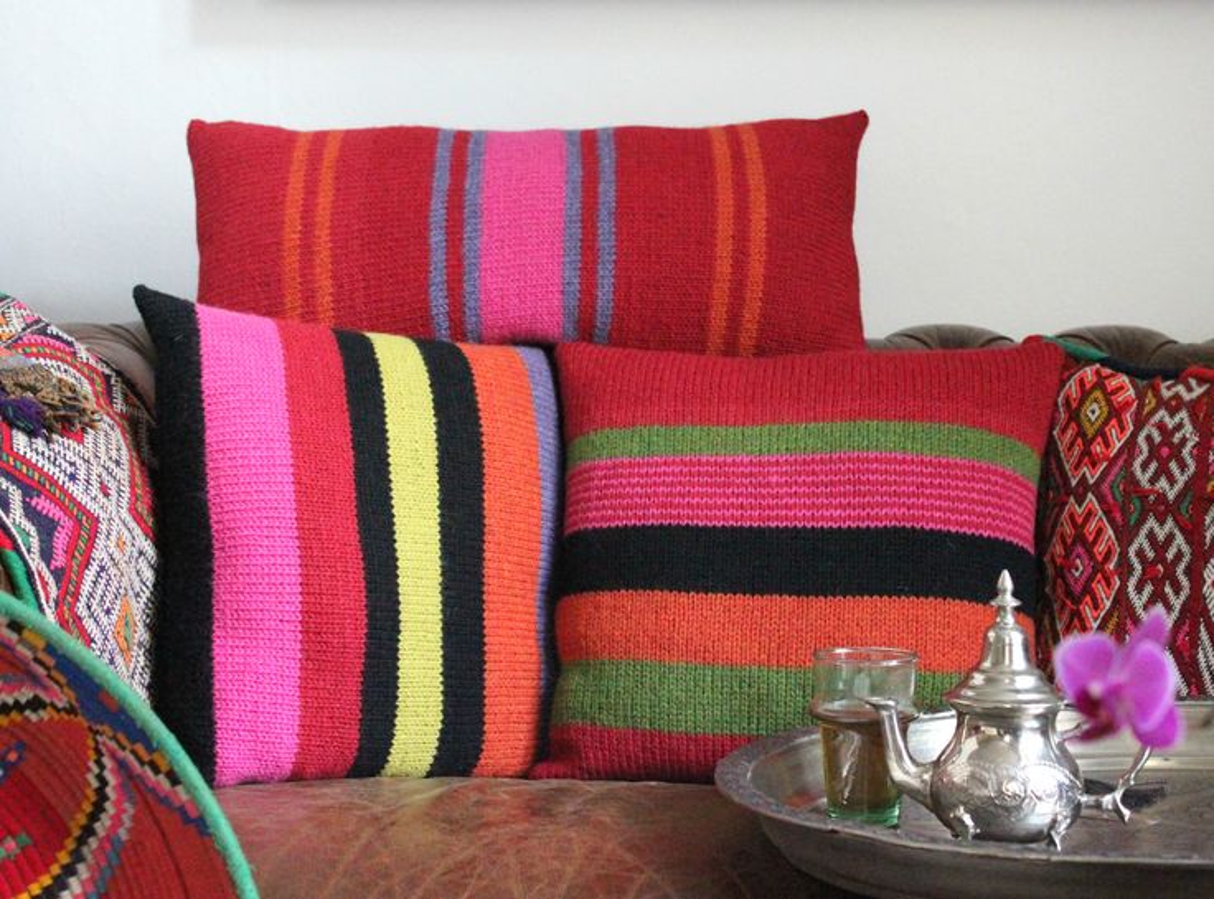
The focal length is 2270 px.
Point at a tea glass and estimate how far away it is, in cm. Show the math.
Position in the image: (860, 726)
Edge pixels: (858, 820), (861, 647)
Apparent size = sqrt((861 - 858)**2 + (820 - 647)**2) = 173 px
True size ~ 10.6 cm
Distance = focal length * true size / apparent size = 2270 * 10.6 / 173 = 139.1 cm
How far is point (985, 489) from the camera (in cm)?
168.7
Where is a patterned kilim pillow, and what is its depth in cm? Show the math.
Position in the image: (541, 231)
Edge pixels: (200, 221), (853, 246)
Apparent size = sqrt((853 - 200)**2 + (246 - 221)**2) = 653 px
True size ~ 53.7 cm
Distance = focal length * true size / apparent size = 2270 * 53.7 / 653 = 186.7 cm
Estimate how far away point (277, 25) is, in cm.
222.4
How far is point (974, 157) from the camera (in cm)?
221.5
